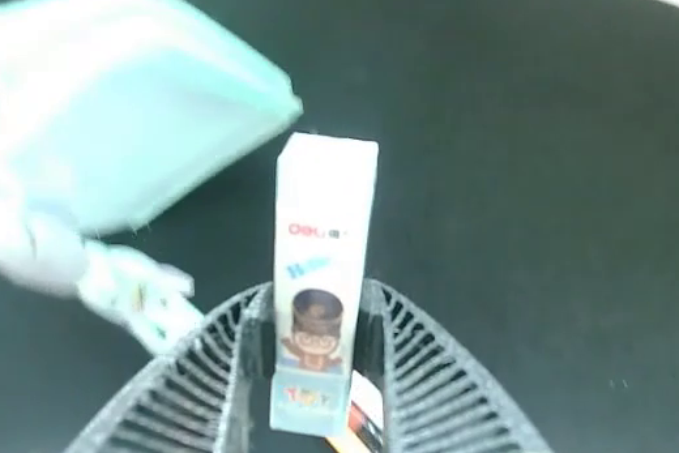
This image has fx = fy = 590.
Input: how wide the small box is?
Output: roughly 1.8 centimeters
